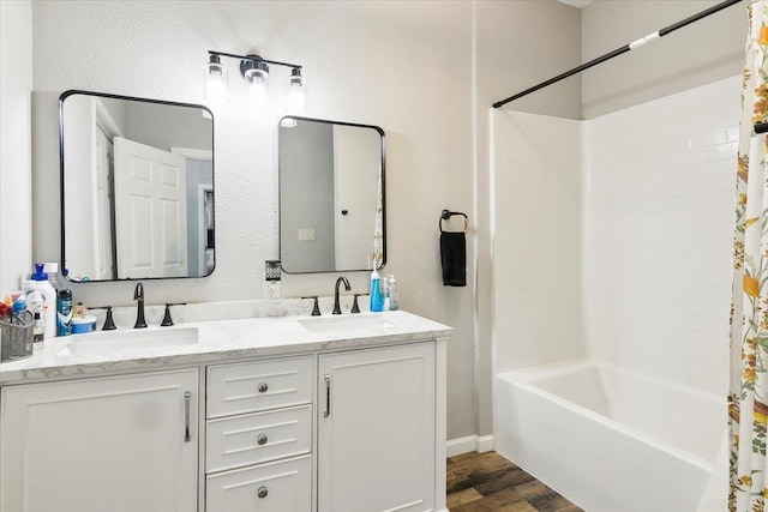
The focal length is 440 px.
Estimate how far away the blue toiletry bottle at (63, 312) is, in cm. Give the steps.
Opposite edges: (65, 289), (64, 335)
Actual size ~ 18.4 cm
Apparent size = sqrt((65 - 64)**2 + (335 - 289)**2) = 46 px
Distance = focal length * actual size / apparent size = 440 * 18.4 / 46 = 176.0 cm
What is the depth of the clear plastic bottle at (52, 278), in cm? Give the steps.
Opposite edges: (52, 262), (55, 291)
Actual size ~ 11.9 cm
Apparent size = sqrt((55 - 52)**2 + (291 - 262)**2) = 29 px
Distance = focal length * actual size / apparent size = 440 * 11.9 / 29 = 180.6 cm
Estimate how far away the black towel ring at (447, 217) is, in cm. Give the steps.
Opposite edges: (438, 220), (469, 220)
Actual size ~ 17.6 cm
Apparent size = 469 - 438 = 31 px
Distance = focal length * actual size / apparent size = 440 * 17.6 / 31 = 249.8 cm
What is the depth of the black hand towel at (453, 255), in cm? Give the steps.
Opposite edges: (452, 231), (454, 287)
Actual size ~ 31.4 cm
Apparent size = sqrt((454 - 452)**2 + (287 - 231)**2) = 56 px
Distance = focal length * actual size / apparent size = 440 * 31.4 / 56 = 246.7 cm
